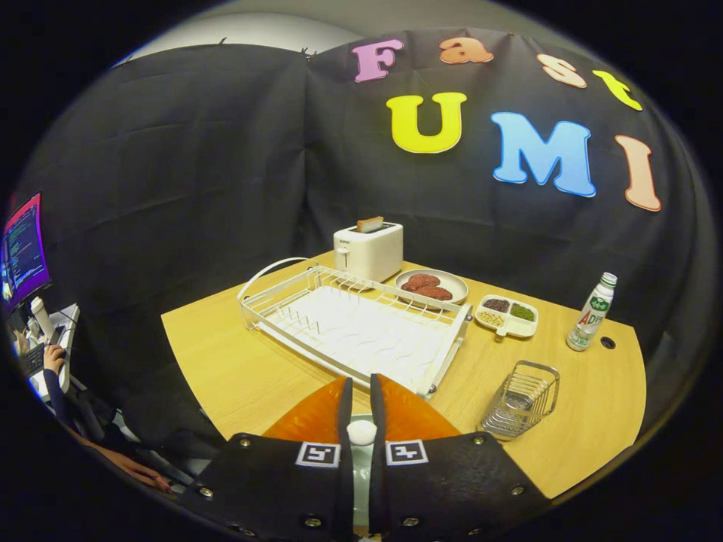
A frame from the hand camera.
Can you tell how far the white toaster seen at [369, 251] is from the camera?
A) 95.3 cm B) 62.6 cm
B)
Is the white dish rack seen at [358, 331] in excess of 33 cm from the lens?
A) Yes B) No
A)
How far off is pixel [222, 139] from whoever took this picture?
A) 50.5 cm B) 74.3 cm C) 161.0 cm D) 109.4 cm
B)
Which one's nearer, pixel [167, 286] or the divided snack tray seen at [508, 315]?
A) the divided snack tray seen at [508, 315] B) pixel [167, 286]
A)
